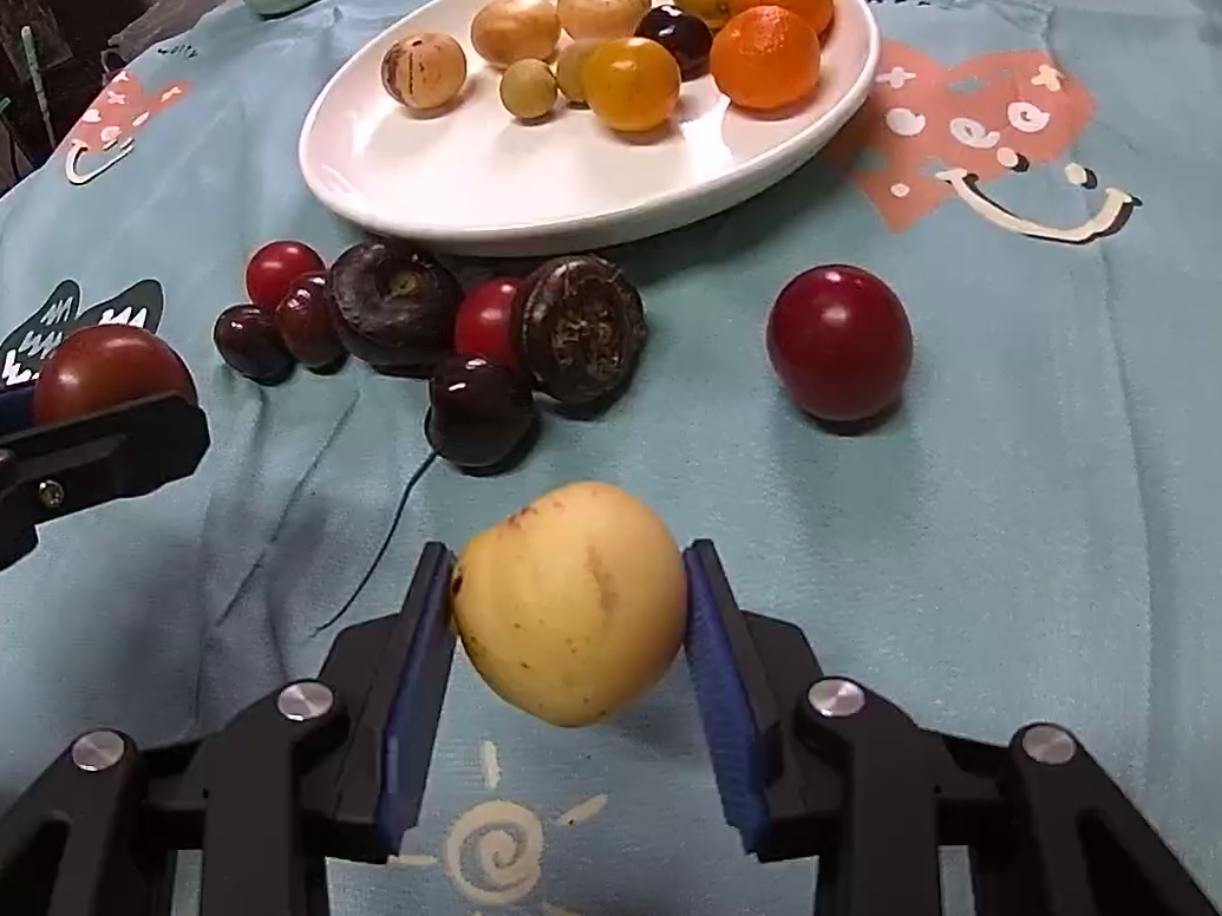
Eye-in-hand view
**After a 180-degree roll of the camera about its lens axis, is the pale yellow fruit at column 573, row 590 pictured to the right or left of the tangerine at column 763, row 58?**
Right

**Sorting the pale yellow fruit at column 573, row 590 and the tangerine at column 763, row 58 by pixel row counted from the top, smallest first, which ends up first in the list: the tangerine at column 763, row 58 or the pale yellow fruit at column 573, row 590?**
The tangerine

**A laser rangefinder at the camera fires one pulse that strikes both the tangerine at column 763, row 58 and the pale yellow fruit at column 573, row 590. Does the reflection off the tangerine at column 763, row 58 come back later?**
Yes

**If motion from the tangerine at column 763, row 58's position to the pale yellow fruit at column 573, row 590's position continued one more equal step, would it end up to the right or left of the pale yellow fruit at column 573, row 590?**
Left

